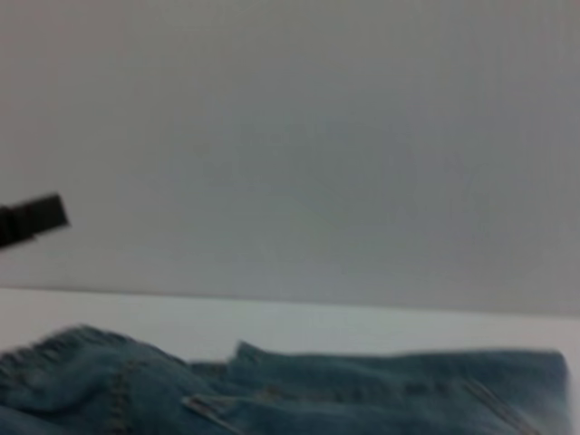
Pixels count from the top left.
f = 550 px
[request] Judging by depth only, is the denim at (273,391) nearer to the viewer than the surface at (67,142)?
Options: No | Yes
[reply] Yes
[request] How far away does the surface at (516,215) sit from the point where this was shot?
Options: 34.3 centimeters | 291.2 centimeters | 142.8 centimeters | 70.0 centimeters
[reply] 34.3 centimeters
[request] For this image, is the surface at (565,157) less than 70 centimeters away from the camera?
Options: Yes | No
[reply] Yes
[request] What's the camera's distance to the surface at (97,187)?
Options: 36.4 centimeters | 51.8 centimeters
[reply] 51.8 centimeters
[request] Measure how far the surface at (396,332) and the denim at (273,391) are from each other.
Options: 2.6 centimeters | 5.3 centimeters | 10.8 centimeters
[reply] 10.8 centimeters
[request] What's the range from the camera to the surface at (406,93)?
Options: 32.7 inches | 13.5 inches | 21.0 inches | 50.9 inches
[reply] 13.5 inches
